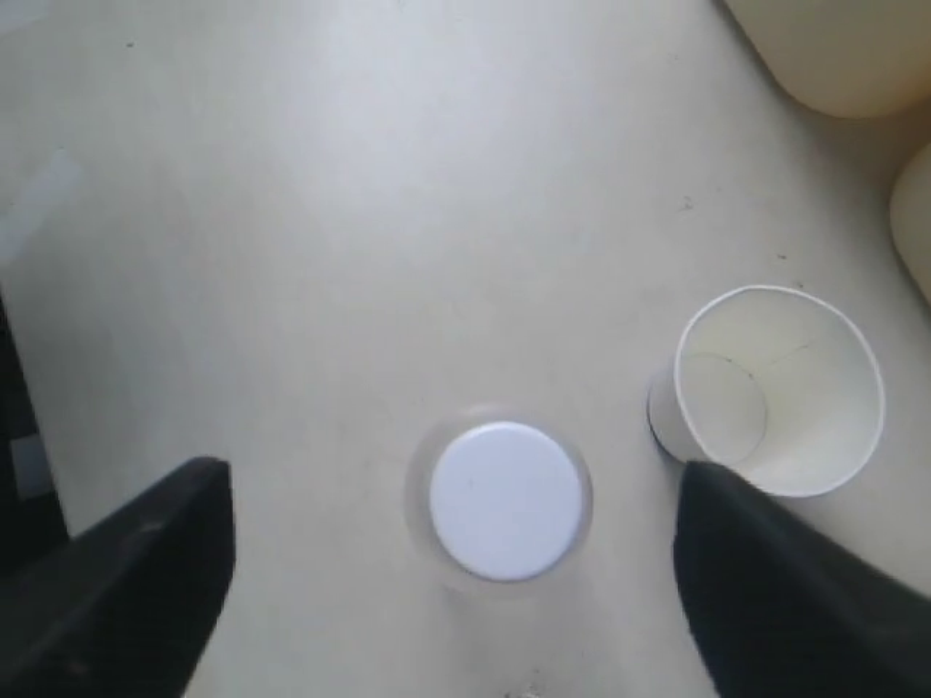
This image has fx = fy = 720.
the white paper cup at 780,391 camera distance - 32 cm
the white cap at 505,499 camera distance - 18 cm
side offset the white paper cup at 780,391 - Right by 14 cm
hand lateral shift for the white cap at 505,499 - Right by 1 cm
